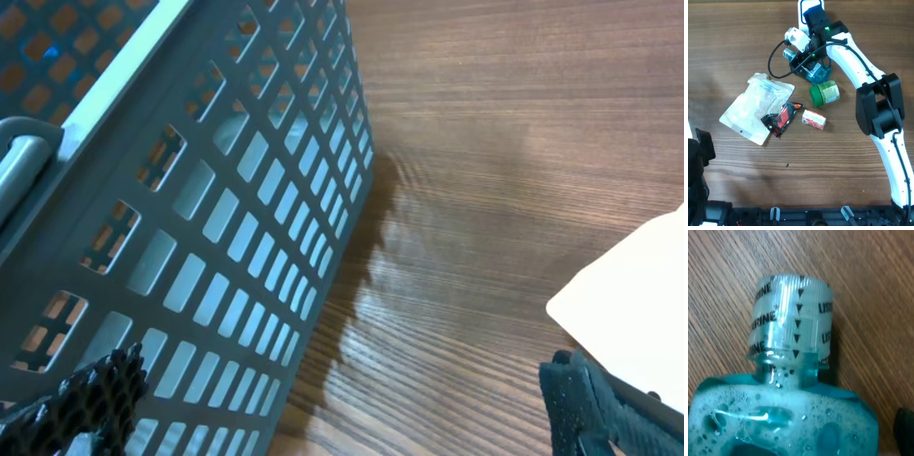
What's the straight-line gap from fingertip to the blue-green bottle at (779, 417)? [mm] 32
